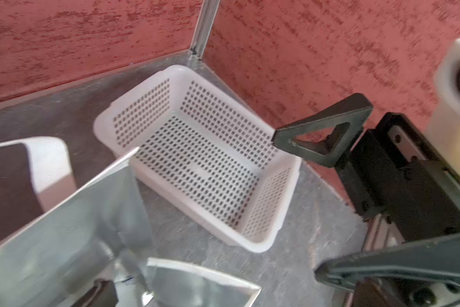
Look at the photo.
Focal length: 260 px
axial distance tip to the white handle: 8.7 cm
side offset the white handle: 12.3 cm to the left
